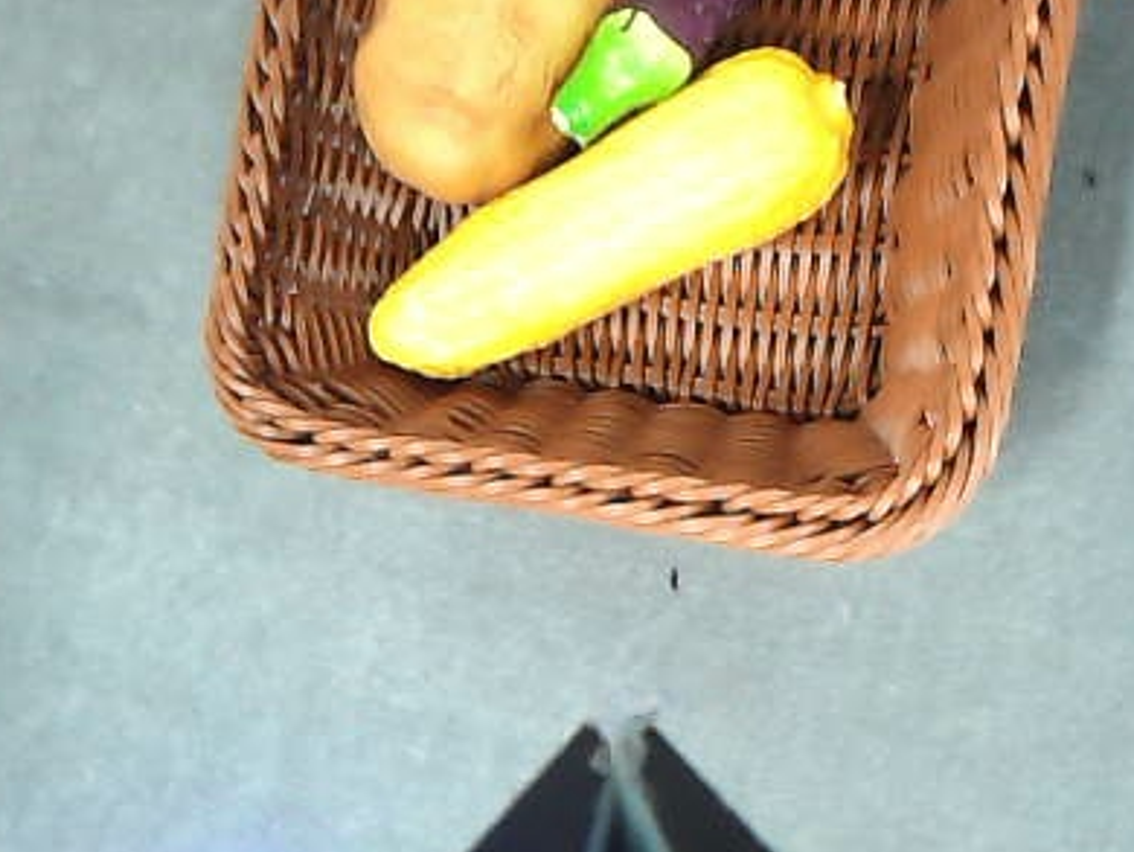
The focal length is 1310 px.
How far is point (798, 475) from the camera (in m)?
0.300
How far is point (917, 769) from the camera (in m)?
0.339
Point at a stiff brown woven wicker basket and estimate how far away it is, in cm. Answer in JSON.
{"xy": [806, 399], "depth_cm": 34.4}
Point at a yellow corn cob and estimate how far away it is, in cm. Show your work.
Location: (737, 155)
Edge pixels: (396, 363), (843, 90)
Size in the image = √((843 - 396)² + (363 - 90)²) = 524 px
Real size ≈ 12.8 cm
Distance = focal length × real size / size in the image = 1310 × 12.8 / 524 = 32.0 cm
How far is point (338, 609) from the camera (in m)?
0.381
